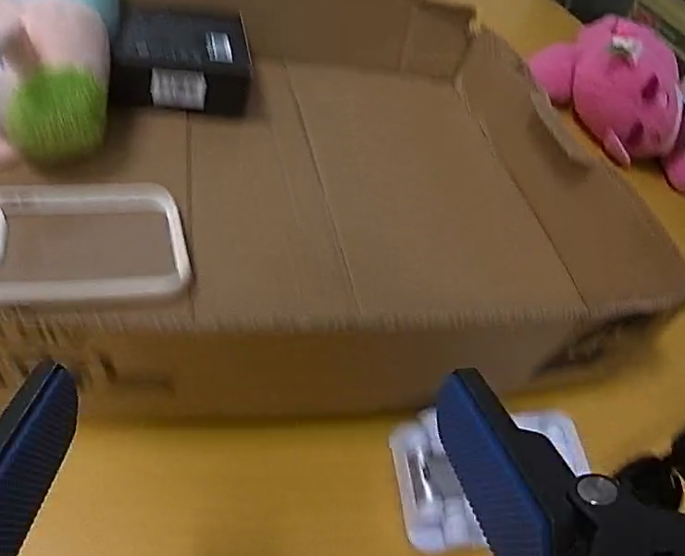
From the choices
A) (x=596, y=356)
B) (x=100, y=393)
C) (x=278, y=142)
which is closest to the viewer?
(x=100, y=393)

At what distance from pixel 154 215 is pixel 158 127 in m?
0.086

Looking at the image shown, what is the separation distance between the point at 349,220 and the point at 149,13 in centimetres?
22.7

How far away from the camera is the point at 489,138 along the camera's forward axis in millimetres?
473

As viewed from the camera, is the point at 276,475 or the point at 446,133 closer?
the point at 276,475

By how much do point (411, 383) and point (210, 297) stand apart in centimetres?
11.4

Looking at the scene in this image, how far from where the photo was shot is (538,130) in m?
0.409

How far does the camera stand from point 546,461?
92mm

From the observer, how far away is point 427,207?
15.59 inches

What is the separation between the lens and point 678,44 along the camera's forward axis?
0.791 meters

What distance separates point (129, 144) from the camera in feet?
1.130

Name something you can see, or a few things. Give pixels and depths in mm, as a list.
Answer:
- black carton (183, 61): 354 mm
- pale phone case (49, 255): 270 mm
- white plastic pack (424, 500): 239 mm
- shallow cardboard box (438, 343): 223 mm

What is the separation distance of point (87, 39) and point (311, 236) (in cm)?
18.1

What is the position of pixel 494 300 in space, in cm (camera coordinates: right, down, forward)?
(9.6, 1.5, 35.3)

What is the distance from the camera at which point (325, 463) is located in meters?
0.249

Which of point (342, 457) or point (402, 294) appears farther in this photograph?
point (402, 294)

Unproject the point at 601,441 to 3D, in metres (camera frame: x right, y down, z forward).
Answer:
(0.149, 0.095, 0.297)

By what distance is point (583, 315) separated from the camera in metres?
0.235
